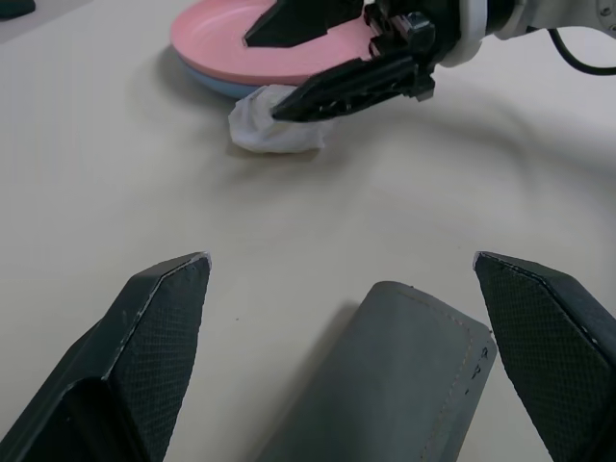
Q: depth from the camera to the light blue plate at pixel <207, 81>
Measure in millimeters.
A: 306 millimeters
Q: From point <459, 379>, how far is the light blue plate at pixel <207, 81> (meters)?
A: 0.278 meters
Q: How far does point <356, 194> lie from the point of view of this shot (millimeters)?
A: 250 millimeters
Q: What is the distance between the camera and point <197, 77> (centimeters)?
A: 31.3 centimeters
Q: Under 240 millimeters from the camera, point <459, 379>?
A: yes
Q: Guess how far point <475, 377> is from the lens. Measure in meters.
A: 0.142 meters
